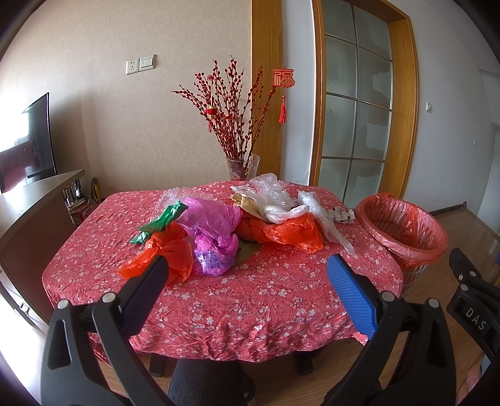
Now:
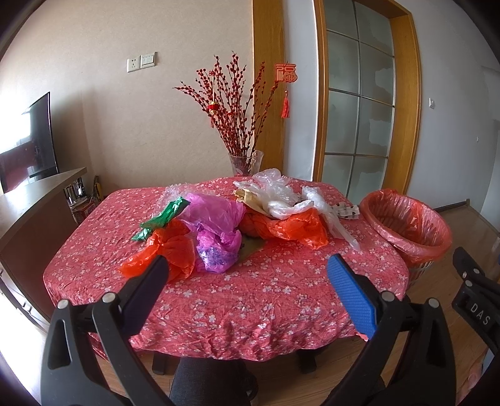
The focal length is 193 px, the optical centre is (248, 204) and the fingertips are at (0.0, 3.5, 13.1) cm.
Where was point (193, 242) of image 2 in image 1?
[191, 246]
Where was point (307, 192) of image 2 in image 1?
[303, 197]
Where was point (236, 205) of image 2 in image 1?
[233, 210]
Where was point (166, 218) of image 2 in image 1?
[164, 222]
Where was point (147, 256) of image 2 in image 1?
[145, 259]
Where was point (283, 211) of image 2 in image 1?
[279, 216]
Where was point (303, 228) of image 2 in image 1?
[299, 233]
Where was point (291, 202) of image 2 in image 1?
[287, 207]
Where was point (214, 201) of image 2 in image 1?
[212, 206]
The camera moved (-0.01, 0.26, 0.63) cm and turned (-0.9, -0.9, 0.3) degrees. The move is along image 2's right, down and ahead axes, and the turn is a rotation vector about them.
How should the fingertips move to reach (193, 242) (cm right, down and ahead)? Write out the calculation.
Same point in image 1: (191, 246)
Lens distortion: small
Corrected for the turn = (191, 246) rotated by (0.9, 0.9, -0.3) degrees = (195, 243)
Shift in x = 195 - 193 = 2 px, too small to triangulate
Estimated depth: about 28.1 cm
Right of the camera: about -8.3 cm
Down from the camera: about 5.9 cm
Offset = (right, down, depth) - fingertips = (-8.3, 5.9, 28.1) - (0.0, 3.5, 13.1) = (-8.3, 2.4, 15.0) cm
Would closing now pinch that exact spot? no
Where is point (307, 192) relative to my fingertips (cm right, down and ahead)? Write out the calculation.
Same point in image 1: (303, 197)
Lens distortion: small
Corrected for the turn = (303, 197) rotated by (0.9, 0.9, -0.3) degrees = (306, 194)
Shift in y = 194 - 192 = 2 px, too small to triangulate
Estimated depth: about 36.6 cm
Right of the camera: about 11.6 cm
Down from the camera: about -2.3 cm
Offset = (right, down, depth) - fingertips = (11.6, -2.3, 36.6) - (0.0, 3.5, 13.1) = (11.6, -5.8, 23.5) cm
Would closing now pinch that exact spot? no
